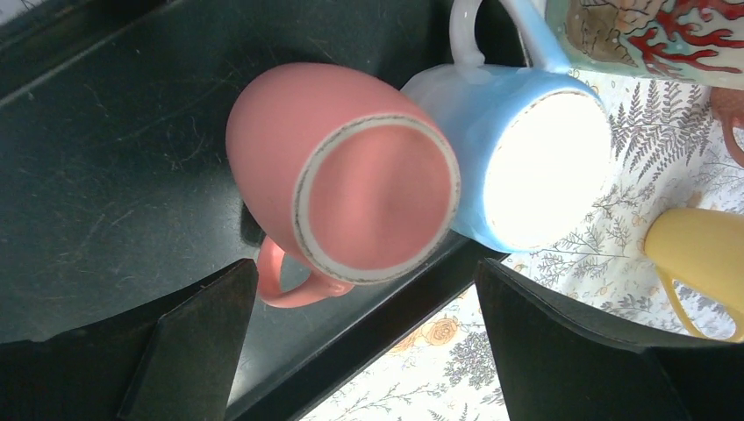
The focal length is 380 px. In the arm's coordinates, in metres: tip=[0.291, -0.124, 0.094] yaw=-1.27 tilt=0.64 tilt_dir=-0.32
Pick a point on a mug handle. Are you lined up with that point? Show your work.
Mug handle: pixel (298, 296)
Spot straight below the gripper: (313, 199)
Gap right in the picture ~ -0.025 m
Gap up in the picture ~ -0.021 m
Picture right, in the arm's axes = (cos(yaw), sin(yaw)) = (cos(-1.27), sin(-1.27)) = (0.296, -0.955)
Picture up, in the arm's axes = (-sin(yaw), cos(yaw)) = (0.955, 0.296)
Move = gap right * picture right + gap up * picture up = -0.025 * (0.296, -0.955) + (-0.021) * (0.955, 0.296) = (-0.027, 0.018) m
Target = tip + move = (0.291, -0.124) + (-0.027, 0.018) = (0.264, -0.106) m
Distance to move = sqrt((-0.027)**2 + 0.018**2) = 0.032 m
Lined up (within 0.02 m)? 0.032 >= 0.02, so no
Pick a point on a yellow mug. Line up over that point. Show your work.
Yellow mug: pixel (693, 246)
Spot straight below the gripper: (313, 199)
Gap right in the picture ~ 0.329 m
Gap up in the picture ~ -0.074 m
Picture right, in the arm's axes = (cos(yaw), sin(yaw)) = (cos(-1.27), sin(-1.27)) = (0.296, -0.955)
Picture up, in the arm's axes = (-sin(yaw), cos(yaw)) = (0.955, 0.296)
Move = gap right * picture right + gap up * picture up = 0.329 * (0.296, -0.955) + (-0.074) * (0.955, 0.296) = (0.027, -0.336) m
Target = tip + move = (0.291, -0.124) + (0.027, -0.336) = (0.318, -0.460) m
Distance to move = sqrt(0.027**2 + (-0.336)**2) = 0.337 m
Lined up before the move (within 0.02 m)? 0.337 >= 0.02, so no
